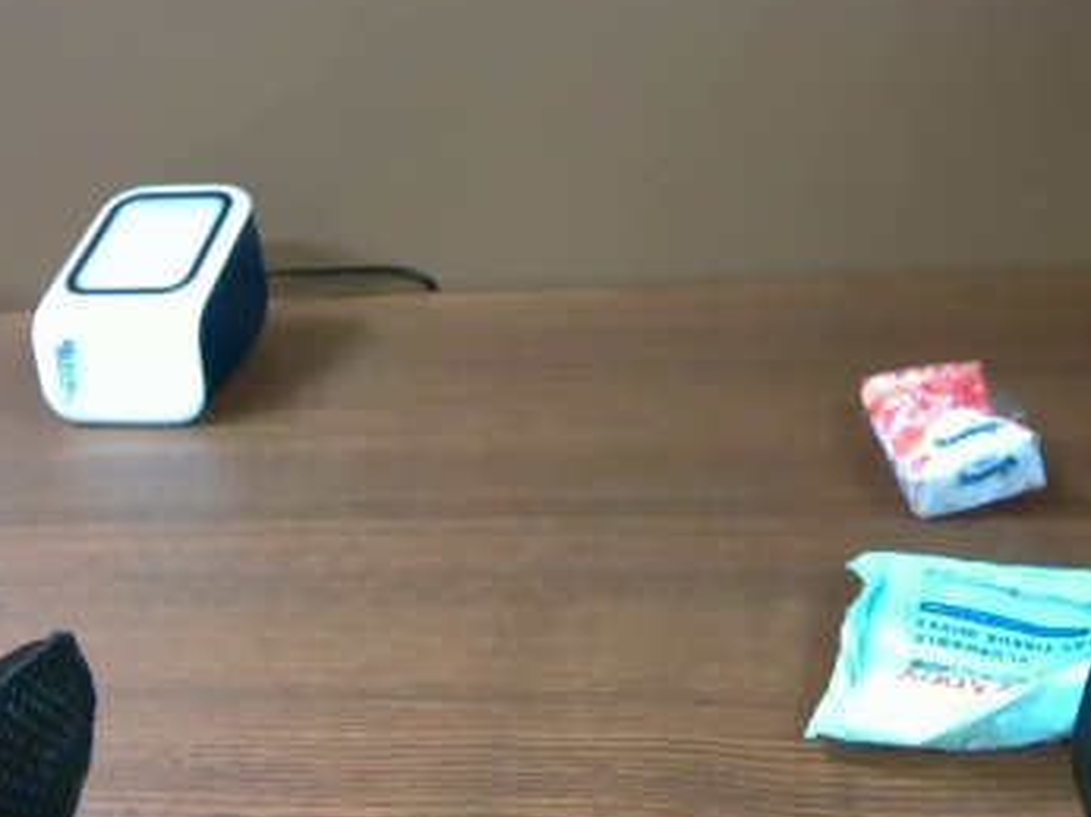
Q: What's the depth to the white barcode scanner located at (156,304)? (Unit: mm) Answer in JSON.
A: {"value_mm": 499}
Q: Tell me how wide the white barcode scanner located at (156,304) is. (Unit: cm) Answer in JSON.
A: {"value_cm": 11.0}
